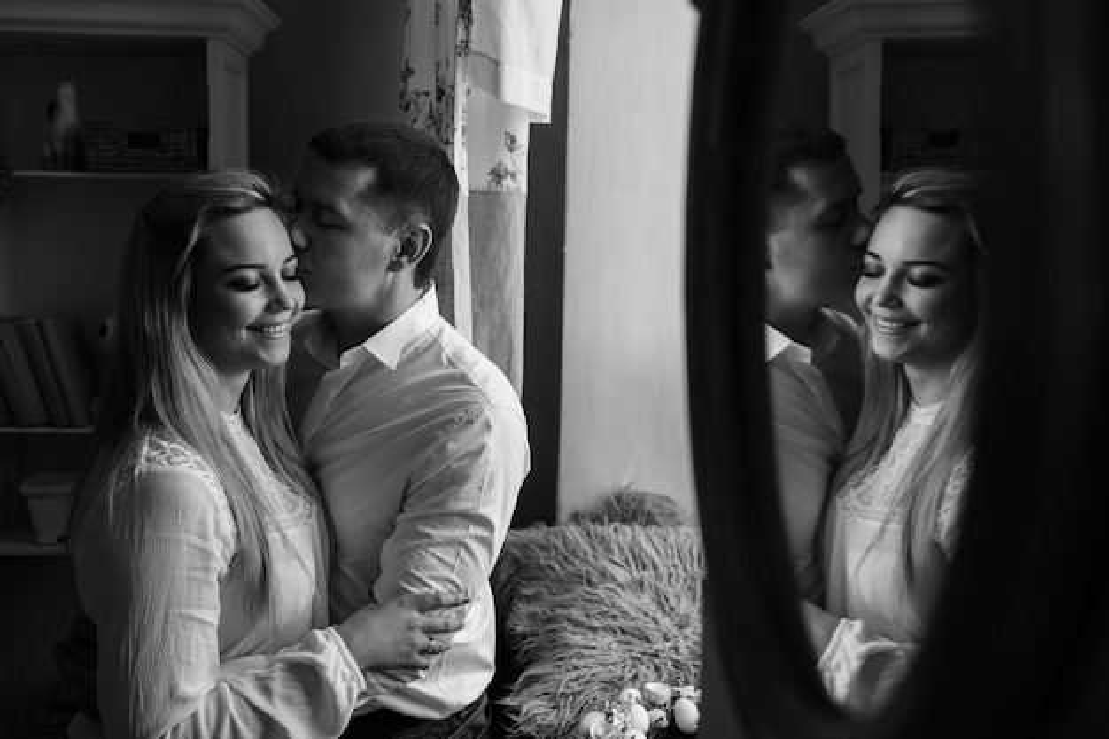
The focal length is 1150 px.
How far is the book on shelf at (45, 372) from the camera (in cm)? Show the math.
Edges: (26, 318), (60, 426)
True span ≈ 22.3 cm
Span in the image = √((60 - 26)² + (426 - 318)²) = 113 px
Distance from the camera = focal length × true span / span in the image = 1150 × 22.3 / 113 = 226.9 cm
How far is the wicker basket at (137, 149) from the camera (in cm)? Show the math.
Edges: (82, 146), (207, 147)
True span ≈ 24.3 cm
Span in the image = √((207 - 82)² + (147 - 146)²) = 125 px
Distance from the camera = focal length × true span / span in the image = 1150 × 24.3 / 125 = 223.6 cm
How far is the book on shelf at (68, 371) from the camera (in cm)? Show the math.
Edges: (55, 316), (88, 425)
True span ≈ 22.4 cm
Span in the image = √((88 - 55)² + (425 - 316)²) = 114 px
Distance from the camera = focal length × true span / span in the image = 1150 × 22.4 / 114 = 226.0 cm
